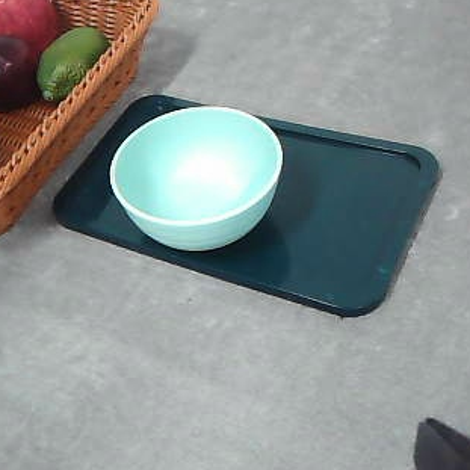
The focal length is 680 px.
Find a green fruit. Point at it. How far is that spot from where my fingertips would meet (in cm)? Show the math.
Where the fingertips would meet: at (170, 442), depth ≈ 12.3 cm
Green fruit: at (77, 50), depth ≈ 58.2 cm
Ahead = object depth − fingertip depth = 58.2 − 12.3 = 45.9 cm
Right of the fingertips ≈ -7.5 cm
Down from the fingertips ≈ -22.5 cm
Total distance = √(ahead² + right² + down²) = √(45.9² + (-7.5)² + (-22.5)²) = 51.7 cm
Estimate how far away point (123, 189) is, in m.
0.471
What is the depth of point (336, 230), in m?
0.486
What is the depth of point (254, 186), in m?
0.490
